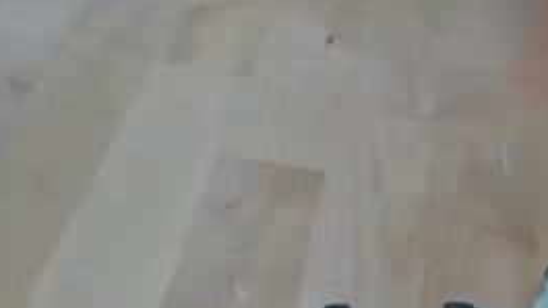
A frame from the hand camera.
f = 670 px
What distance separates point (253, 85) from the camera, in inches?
approx. 12.9 inches
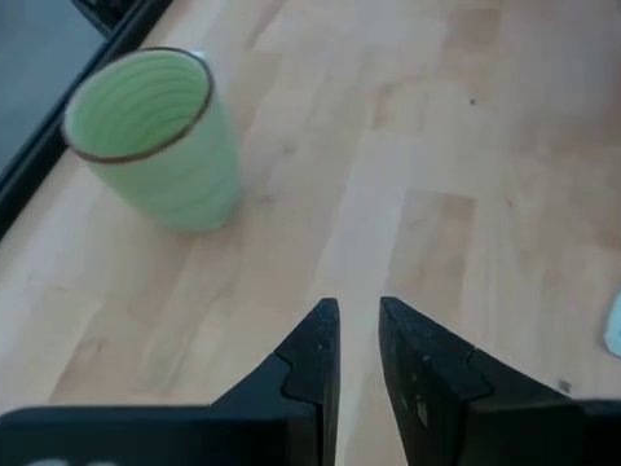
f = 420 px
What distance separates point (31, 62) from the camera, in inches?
approx. 77.5 inches
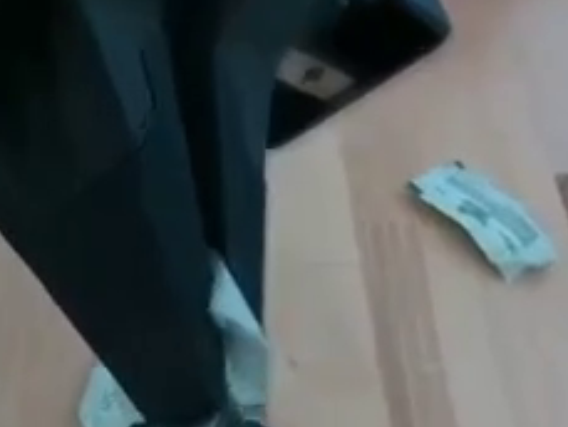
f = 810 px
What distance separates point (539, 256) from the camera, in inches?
approx. 13.6 inches
